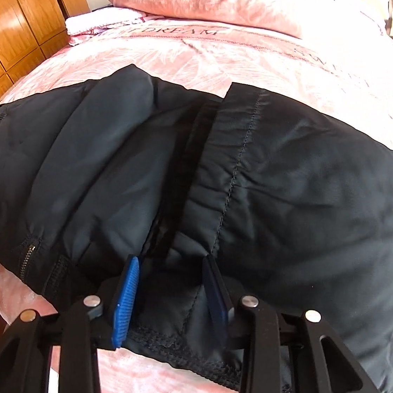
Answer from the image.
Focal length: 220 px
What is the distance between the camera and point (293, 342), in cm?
6.3 centimeters.
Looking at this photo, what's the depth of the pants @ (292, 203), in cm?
11.9 centimeters.
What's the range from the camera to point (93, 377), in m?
0.037 meters.
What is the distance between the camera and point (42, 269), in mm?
120 millimeters.
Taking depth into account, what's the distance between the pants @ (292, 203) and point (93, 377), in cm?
12.4 centimeters.
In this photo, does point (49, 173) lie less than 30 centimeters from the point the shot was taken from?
Yes.
